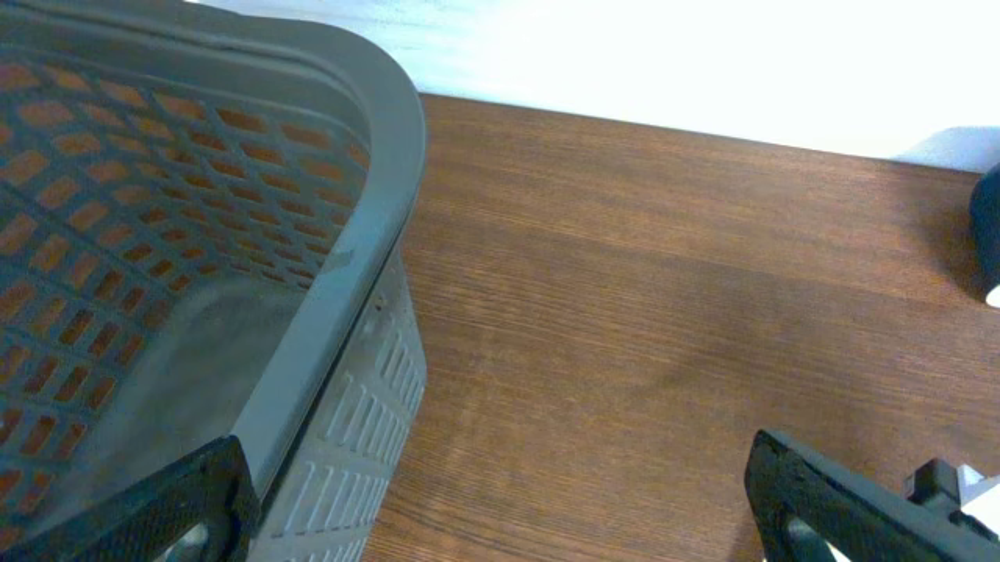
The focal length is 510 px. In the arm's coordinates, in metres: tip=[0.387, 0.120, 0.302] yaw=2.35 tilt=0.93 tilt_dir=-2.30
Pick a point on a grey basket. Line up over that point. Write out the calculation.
Grey basket: pixel (203, 211)
Where the gripper would land: (529, 521)
Offset right in the image ≈ -0.232 m
Offset up in the image ≈ 0.197 m
Image right, in the arm's axes = (cos(yaw), sin(yaw)) = (cos(2.35), sin(2.35)) = (-0.703, 0.711)
Image up, in the arm's axes = (-sin(yaw), cos(yaw)) = (-0.711, -0.703)
Move = offset right × image right + offset up × image up = -0.232 × (-0.703, 0.711) + 0.197 × (-0.711, -0.703) = (0.023, -0.303) m
Target = tip + move = (0.387, 0.120) + (0.023, -0.303) = (0.410, -0.183) m
Length of the move = √(0.023² + (-0.303)²) = 0.304 m
Lined up already (within 0.02 m)? 0.304 ≥ 0.02, so no
